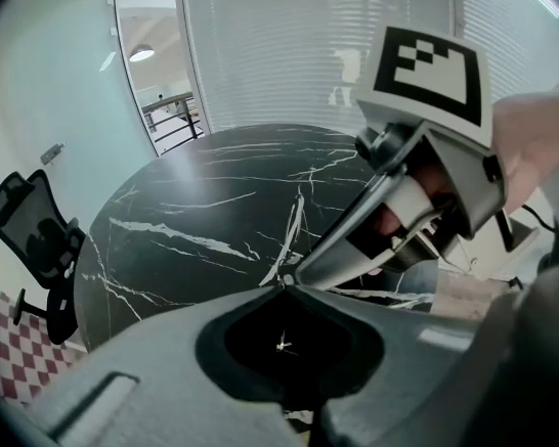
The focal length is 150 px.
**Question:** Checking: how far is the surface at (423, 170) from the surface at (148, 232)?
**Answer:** The distance separating the surface at (423, 170) and the surface at (148, 232) is roughly 350mm.

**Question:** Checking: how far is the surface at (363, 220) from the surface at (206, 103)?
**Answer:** The distance separating the surface at (363, 220) and the surface at (206, 103) is roughly 978mm.

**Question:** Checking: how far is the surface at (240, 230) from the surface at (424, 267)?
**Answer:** The distance separating the surface at (240, 230) and the surface at (424, 267) is roughly 249mm.

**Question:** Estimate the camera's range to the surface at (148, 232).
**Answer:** From where the picture was taken, the surface at (148, 232) is about 224mm away.

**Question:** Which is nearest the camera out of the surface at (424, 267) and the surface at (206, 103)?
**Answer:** Comparing the surface at (424, 267) and the surface at (206, 103), the smaller distance from the camera belongs to the surface at (424, 267).

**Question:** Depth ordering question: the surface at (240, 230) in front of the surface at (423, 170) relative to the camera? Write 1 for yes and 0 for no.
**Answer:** 0

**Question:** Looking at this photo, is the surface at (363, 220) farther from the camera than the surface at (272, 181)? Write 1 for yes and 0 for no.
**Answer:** 0

